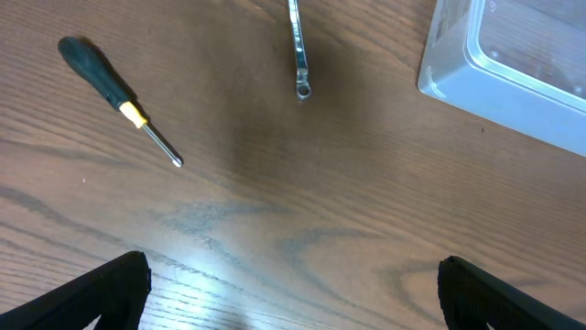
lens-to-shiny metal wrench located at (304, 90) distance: 303 mm
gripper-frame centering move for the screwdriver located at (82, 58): 185 mm left and 43 mm up
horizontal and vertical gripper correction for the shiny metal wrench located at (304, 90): 10 mm right and 7 mm up
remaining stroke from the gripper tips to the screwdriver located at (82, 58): 201 mm
